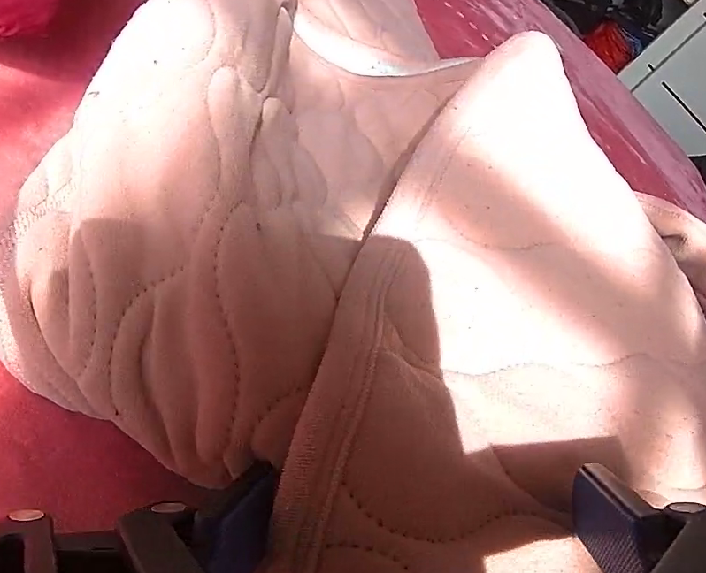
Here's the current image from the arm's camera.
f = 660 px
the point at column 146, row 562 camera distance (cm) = 8.1
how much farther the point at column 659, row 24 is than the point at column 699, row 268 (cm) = 202.6
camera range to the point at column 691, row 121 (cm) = 221.7
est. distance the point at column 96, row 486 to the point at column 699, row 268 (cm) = 20.1
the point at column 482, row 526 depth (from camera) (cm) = 13.4
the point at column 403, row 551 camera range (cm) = 13.4
